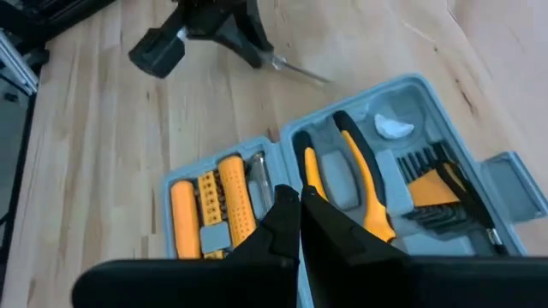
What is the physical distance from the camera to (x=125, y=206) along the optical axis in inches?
12.30

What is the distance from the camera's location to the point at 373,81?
0.247 meters

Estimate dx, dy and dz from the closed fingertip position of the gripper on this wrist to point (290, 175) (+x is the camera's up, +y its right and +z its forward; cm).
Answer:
(0.1, 0.2, 11.9)

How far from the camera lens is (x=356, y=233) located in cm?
6.8

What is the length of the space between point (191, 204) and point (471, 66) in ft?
0.866

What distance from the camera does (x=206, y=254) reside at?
0.238 meters

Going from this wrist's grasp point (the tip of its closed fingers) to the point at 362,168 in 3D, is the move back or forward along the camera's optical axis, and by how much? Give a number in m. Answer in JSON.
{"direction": "forward", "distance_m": 0.099}

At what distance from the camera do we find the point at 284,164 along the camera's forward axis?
233mm

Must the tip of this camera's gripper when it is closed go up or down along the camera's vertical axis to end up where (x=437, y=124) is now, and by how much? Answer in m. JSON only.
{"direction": "up", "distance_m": 0.040}

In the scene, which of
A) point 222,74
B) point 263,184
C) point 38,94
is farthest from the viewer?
point 38,94

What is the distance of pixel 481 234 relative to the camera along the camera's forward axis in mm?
172

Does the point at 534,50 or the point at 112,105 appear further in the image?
the point at 112,105

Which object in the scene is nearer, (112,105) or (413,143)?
(413,143)

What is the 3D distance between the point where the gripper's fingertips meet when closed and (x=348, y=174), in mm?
117

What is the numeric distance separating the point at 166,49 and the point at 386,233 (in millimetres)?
214

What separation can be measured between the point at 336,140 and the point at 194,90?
0.186 m

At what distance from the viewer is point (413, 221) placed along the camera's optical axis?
0.193 m

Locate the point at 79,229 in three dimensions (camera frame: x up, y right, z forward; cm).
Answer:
(-9.0, -23.5, 33.0)

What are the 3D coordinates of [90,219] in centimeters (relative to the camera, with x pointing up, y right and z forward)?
(-7.7, -22.0, 32.7)

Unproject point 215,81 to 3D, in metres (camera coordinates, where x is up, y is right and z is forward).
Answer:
(0.083, -0.069, 0.317)

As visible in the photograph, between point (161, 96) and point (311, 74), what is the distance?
7.52 inches

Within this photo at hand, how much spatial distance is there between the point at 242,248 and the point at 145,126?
0.322m

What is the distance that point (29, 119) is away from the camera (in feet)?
1.461

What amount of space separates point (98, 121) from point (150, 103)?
0.296 ft

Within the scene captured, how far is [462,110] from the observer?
0.697ft

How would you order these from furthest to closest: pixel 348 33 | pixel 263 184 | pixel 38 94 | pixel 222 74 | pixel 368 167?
pixel 38 94 > pixel 222 74 > pixel 348 33 > pixel 263 184 > pixel 368 167

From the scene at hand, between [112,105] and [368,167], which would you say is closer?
[368,167]
